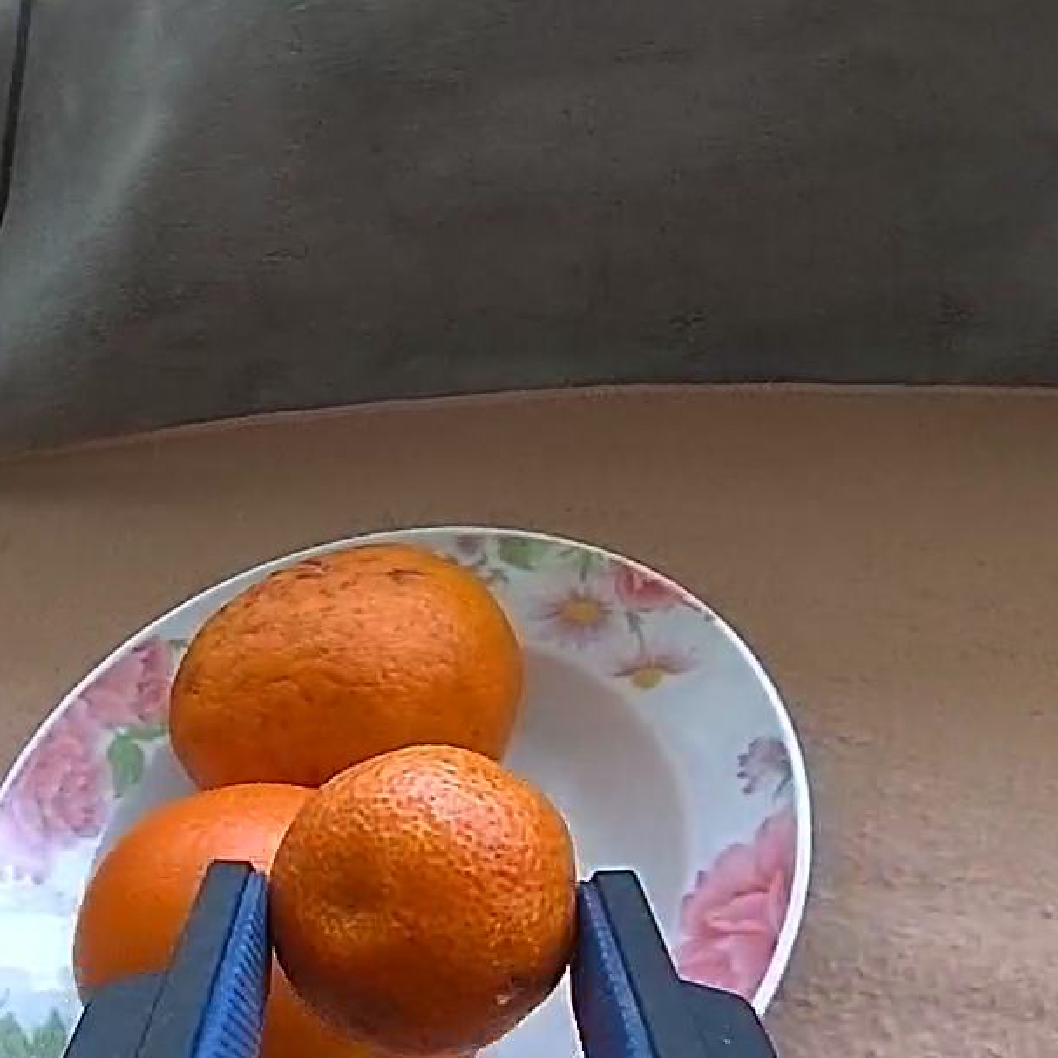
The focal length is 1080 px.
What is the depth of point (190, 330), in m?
0.335
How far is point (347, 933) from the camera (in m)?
0.111
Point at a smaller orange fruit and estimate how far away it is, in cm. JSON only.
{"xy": [426, 881], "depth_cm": 11.0}
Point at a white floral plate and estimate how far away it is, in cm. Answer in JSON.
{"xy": [659, 739], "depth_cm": 22.5}
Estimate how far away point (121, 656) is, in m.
0.270
